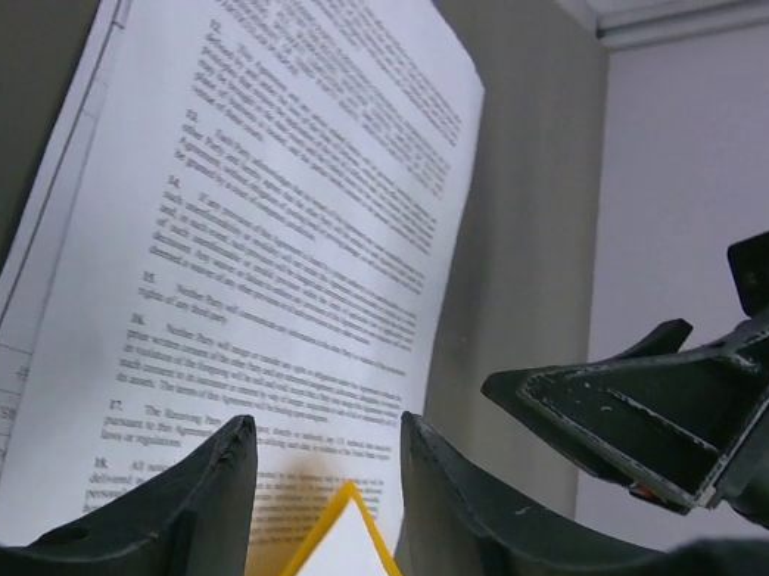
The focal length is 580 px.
- the sheet at column 285, row 223 left/right from fingers (cm; count right as positive): -1.5
- fingertips to the sheet at column 285, row 223 along approach axis (cm): 8.9
